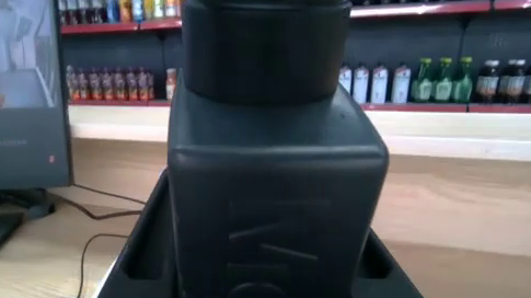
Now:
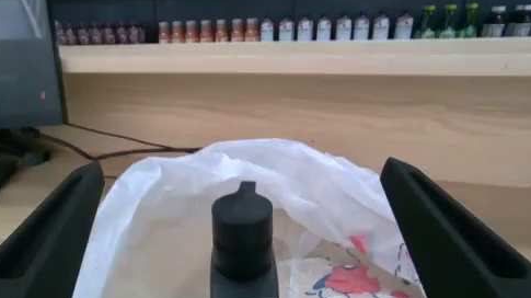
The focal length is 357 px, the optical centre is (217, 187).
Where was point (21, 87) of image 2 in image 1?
[31, 151]
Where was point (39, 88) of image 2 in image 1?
[48, 152]
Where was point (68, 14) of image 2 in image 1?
[81, 58]
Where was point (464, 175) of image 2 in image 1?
[459, 241]
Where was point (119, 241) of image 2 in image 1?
out of view
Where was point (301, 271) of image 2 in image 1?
out of view
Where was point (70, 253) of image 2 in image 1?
on the gripper
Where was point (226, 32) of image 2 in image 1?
hidden
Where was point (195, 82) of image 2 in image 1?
hidden
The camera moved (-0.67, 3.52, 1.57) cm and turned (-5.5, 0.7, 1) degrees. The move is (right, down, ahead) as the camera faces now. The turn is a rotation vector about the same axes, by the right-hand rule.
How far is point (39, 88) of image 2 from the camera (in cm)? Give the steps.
Same point in image 1: (48, 152)
Lens distortion: small
Without the rotation = (48, 152) rotated by (5.5, -0.7, -1) degrees = (39, 120)
Shift in y = 120 - 88 = 32 px
Pixels from centre = 120 - 187 = -67 px
Depth = (focal length * move down - pixels from centre * move ahead) / shift = (357 * 3.52 - (-67) * 1.57) / 32 = (1256.64 - (-105.19)) / 32 = 1361.83 / 32 = 42.6 cm
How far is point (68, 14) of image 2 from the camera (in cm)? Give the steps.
Same point in image 1: (81, 58)
Lens distortion: small
Without the rotation = (81, 58) rotated by (5.5, -0.7, -1) degrees = (68, 20)
Shift in y = 20 - 14 = 6 px, too small to triangulate
Depth by eye ≈ 197.5 cm
